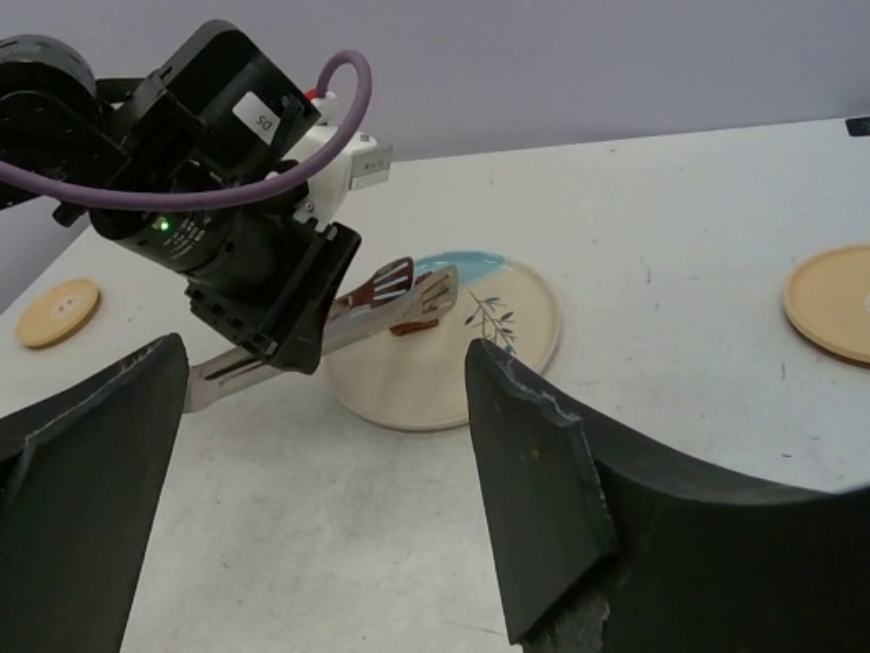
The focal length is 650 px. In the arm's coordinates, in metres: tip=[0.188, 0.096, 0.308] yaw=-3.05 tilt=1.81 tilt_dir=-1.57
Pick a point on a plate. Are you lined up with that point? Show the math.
Plate: pixel (395, 380)
Spot straight below the gripper: below the image
Gap right in the image ≈ -0.057 m
Gap up in the image ≈ 0.278 m
Image right, in the arm's axes = (cos(yaw), sin(yaw)) = (cos(-3.05), sin(-3.05)) = (-0.996, -0.091)
Image up, in the arm's axes = (-sin(yaw), cos(yaw)) = (0.091, -0.996)
Move = gap right × image right + gap up × image up = -0.057 × (-0.996, -0.091) + 0.278 × (0.091, -0.996) = (0.082, -0.272) m
Target = tip + move = (0.188, 0.096) + (0.082, -0.272) = (0.270, -0.176) m
Length of the move = √(0.082² + (-0.272)²) = 0.284 m
Lined up (within 0.02 m)? 0.284 ≥ 0.02, so no
